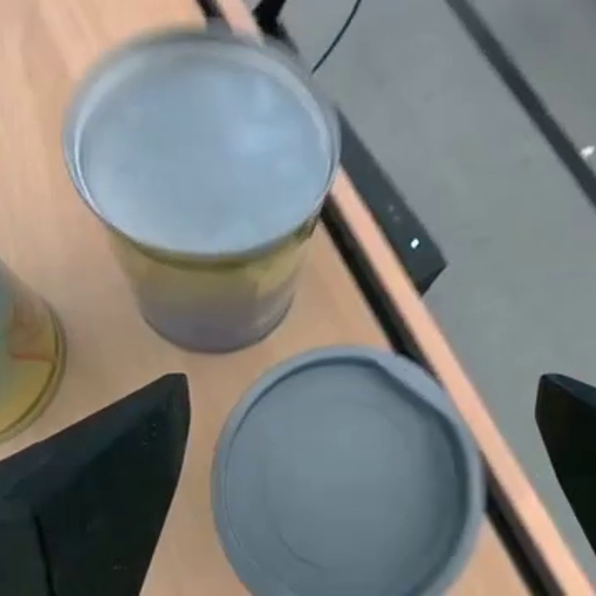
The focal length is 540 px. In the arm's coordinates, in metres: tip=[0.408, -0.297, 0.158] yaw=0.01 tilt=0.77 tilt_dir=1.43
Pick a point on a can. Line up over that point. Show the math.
Can: at (348, 471)
Spot straight below the gripper: (346, 417)
Gap right in the image ~ 0.001 m
Gap up in the image ~ -0.013 m
Image right, in the arm's axes = (cos(yaw), sin(yaw)) = (cos(0.01), sin(0.01)) = (1.000, 0.010)
Image up, in the arm's axes = (-sin(yaw), cos(yaw)) = (-0.010, 1.000)
Move = gap right * image right + gap up * image up = 0.001 * (1.000, 0.010) + (-0.013) * (-0.010, 1.000) = (0.001, -0.013) m
New position = tip + move = (0.408, -0.297) + (0.001, -0.013) = (0.409, -0.310) m
Distance to move = sqrt(0.001**2 + (-0.013)**2) = 0.013 m
Lined up before the move (within 0.02 m)? 0.013 < 0.02, so yes
